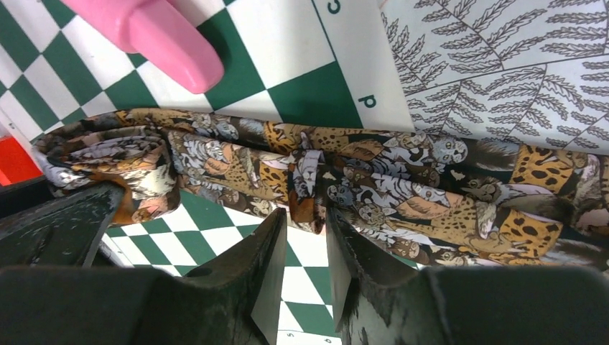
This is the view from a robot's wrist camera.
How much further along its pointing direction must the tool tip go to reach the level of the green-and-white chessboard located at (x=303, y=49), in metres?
About 0.037 metres
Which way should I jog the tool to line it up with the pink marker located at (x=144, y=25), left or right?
Left
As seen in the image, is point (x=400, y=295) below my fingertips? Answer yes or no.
Yes
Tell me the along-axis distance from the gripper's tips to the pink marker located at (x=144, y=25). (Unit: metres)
About 0.039 metres
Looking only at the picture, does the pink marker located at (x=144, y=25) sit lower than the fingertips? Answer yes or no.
No
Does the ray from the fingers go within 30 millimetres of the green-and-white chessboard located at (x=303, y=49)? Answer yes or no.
No
